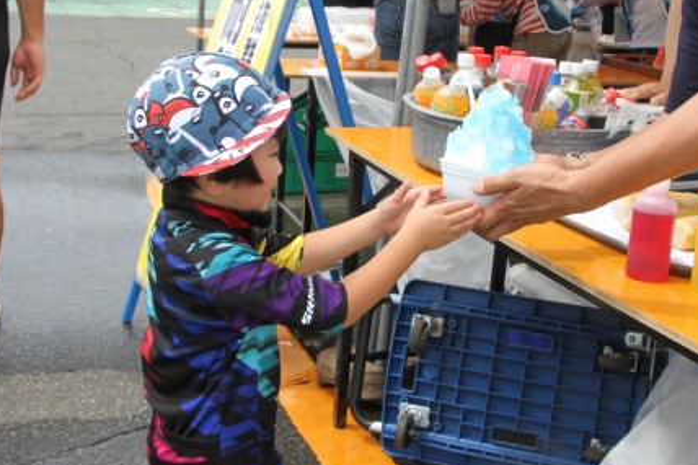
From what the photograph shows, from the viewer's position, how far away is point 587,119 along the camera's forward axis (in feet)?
8.24

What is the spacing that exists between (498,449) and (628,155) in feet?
3.29

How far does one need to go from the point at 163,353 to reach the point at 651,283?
0.97 meters

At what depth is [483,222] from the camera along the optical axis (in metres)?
1.92

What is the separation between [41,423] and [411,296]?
126 centimetres

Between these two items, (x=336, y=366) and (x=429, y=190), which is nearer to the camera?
(x=429, y=190)

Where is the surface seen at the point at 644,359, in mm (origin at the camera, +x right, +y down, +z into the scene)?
(742, 318, 2379)

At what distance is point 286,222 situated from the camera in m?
4.93

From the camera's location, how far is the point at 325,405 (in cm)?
312

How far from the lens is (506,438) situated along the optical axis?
2.48 m

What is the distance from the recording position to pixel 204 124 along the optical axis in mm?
1614

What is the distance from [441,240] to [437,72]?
95 centimetres

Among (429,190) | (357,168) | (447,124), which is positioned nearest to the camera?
(429,190)

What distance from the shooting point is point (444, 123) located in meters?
2.35

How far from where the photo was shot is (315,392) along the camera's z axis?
3.22 meters

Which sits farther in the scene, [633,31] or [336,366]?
[633,31]

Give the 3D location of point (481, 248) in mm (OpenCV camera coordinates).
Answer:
(472, 57, 3361)

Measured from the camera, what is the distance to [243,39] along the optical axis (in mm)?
3230

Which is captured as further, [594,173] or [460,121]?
[460,121]

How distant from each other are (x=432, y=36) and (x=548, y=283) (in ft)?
7.61

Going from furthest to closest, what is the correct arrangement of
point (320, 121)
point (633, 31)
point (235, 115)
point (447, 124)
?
point (633, 31) → point (320, 121) → point (447, 124) → point (235, 115)

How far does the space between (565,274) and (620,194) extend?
209 millimetres

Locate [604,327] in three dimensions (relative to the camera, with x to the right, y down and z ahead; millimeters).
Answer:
(648, 239, 2406)
